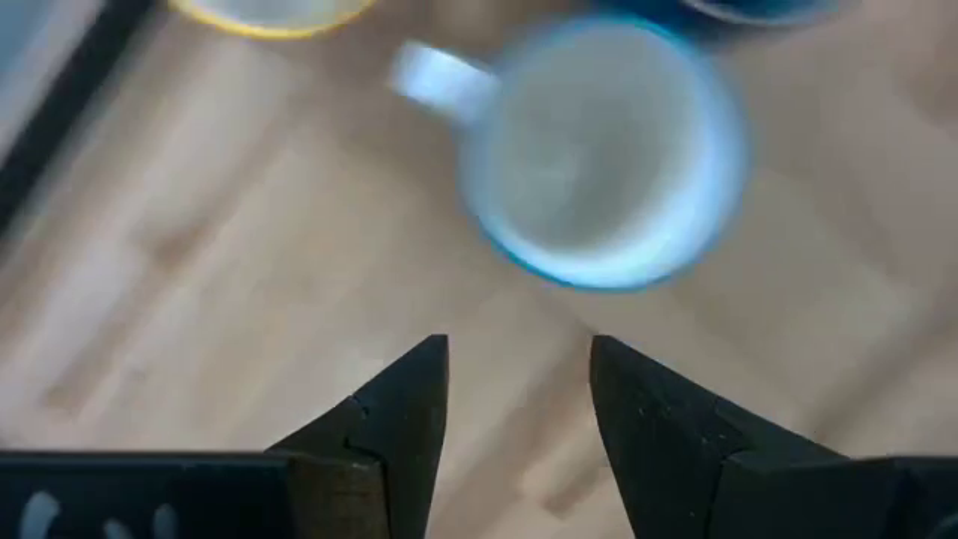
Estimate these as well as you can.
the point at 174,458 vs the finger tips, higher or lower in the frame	lower
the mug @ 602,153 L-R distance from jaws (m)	0.028 to the right
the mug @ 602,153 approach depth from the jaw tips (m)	0.062
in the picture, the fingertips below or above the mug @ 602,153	below
